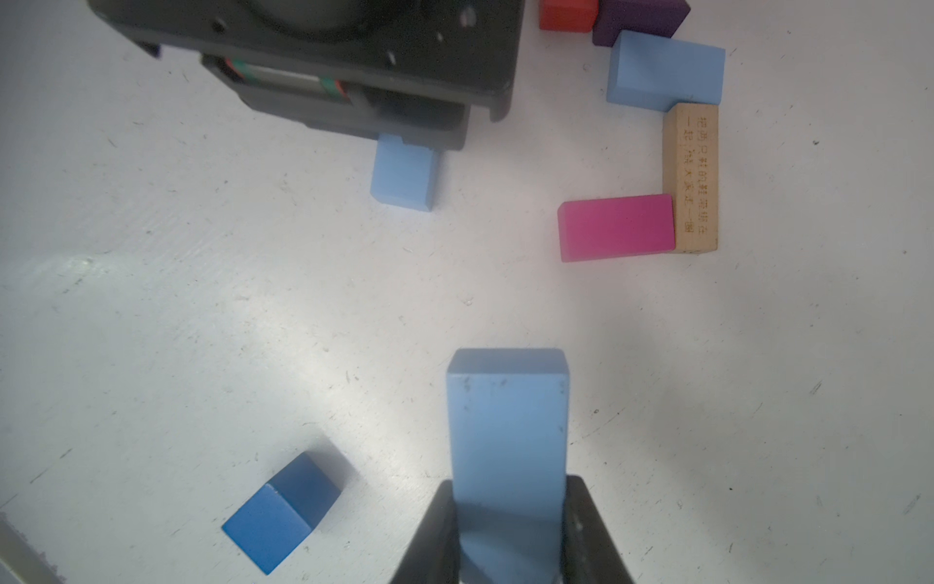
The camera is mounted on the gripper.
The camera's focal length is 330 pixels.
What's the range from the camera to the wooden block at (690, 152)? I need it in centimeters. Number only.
17.3
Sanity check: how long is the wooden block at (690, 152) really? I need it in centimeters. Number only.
7.4
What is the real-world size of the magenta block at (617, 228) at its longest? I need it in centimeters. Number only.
6.0
